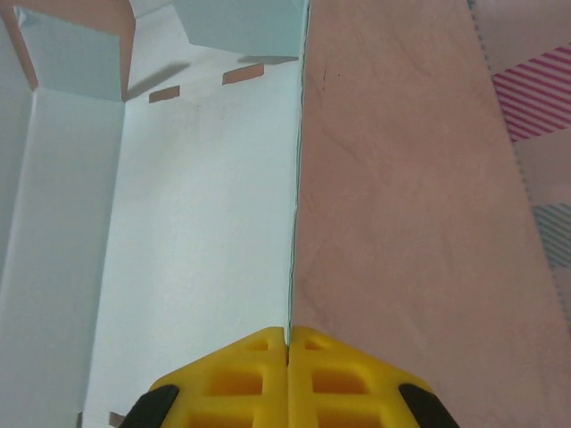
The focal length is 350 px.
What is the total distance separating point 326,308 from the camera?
0.242m

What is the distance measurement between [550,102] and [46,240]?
1.631ft

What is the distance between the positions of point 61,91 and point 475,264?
365 mm

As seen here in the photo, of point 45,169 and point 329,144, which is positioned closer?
point 45,169

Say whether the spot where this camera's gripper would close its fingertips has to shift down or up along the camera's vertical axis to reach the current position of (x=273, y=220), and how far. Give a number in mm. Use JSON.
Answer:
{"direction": "up", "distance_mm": 32}

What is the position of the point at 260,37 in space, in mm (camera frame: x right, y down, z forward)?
(-11, -98, 192)

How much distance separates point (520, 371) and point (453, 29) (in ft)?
1.220

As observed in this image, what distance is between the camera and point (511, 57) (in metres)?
0.407

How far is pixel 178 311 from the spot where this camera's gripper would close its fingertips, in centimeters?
10.3

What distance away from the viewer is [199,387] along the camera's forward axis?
0.208ft

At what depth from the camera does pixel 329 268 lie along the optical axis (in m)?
0.248

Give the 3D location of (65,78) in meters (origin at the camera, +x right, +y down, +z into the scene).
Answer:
(-0.109, -0.069, 0.175)

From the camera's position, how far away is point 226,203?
0.619ft

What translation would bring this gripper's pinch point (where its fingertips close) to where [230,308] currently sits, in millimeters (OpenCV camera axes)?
(-27, 12, 84)

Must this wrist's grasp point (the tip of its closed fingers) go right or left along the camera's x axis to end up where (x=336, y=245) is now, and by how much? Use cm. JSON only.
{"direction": "right", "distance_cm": 3.8}

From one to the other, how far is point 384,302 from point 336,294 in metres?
0.049

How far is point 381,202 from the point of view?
28.3 cm

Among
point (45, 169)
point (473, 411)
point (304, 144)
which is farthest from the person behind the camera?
point (473, 411)

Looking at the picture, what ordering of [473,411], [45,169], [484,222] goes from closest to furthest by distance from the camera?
[45,169]
[473,411]
[484,222]

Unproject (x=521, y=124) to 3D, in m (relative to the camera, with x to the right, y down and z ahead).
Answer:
(0.293, -0.111, 0.424)

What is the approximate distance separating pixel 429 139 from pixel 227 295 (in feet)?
0.818

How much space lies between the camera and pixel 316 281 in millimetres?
240

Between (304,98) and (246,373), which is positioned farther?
(304,98)

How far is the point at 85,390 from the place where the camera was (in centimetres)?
16.9

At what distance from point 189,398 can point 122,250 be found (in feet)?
0.462

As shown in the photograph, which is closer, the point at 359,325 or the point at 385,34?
the point at 359,325

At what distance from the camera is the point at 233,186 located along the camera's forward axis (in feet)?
0.624
